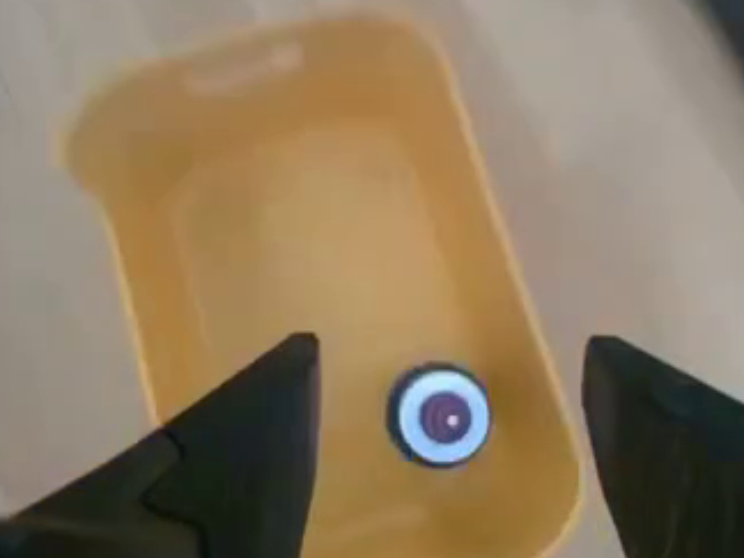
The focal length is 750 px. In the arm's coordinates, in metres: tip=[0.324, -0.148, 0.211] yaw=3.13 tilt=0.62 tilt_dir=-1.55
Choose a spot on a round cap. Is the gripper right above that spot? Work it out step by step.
Round cap: pixel (442, 419)
Spot straight below the gripper: (417, 408)
Error right in the image ≈ 0.007 m
Error up in the image ≈ -0.003 m
Image right, in the arm's axes = (cos(yaw), sin(yaw)) = (cos(3.13), sin(3.13)) = (-1.000, 0.012)
Image up, in the arm's axes = (-sin(yaw), cos(yaw)) = (-0.012, -1.000)
Move = error right × image right + error up × image up = 0.007 × (-1.000, 0.012) + (-0.003) × (-0.012, -1.000) = (-0.007, 0.003) m
New position = tip + move = (0.324, -0.148) + (-0.007, 0.003) = (0.317, -0.145) m
Length of the move = √((-0.007)² + 0.003²) = 0.008 m
Lined up (within 0.02 m)? 0.008 < 0.02, so yes
